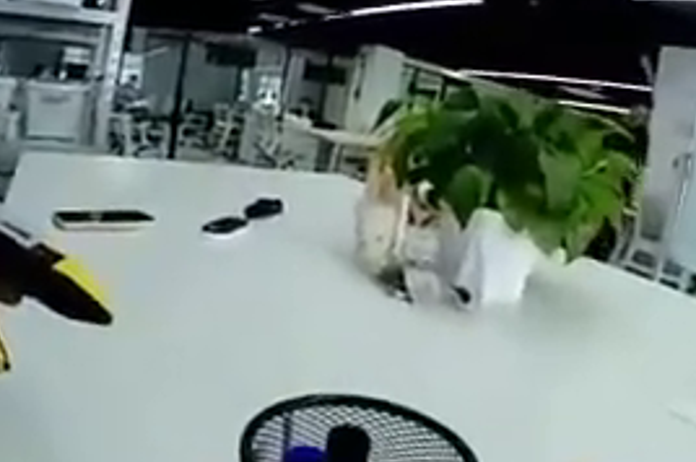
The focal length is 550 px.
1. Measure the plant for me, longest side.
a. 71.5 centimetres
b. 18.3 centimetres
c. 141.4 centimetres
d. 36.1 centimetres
d
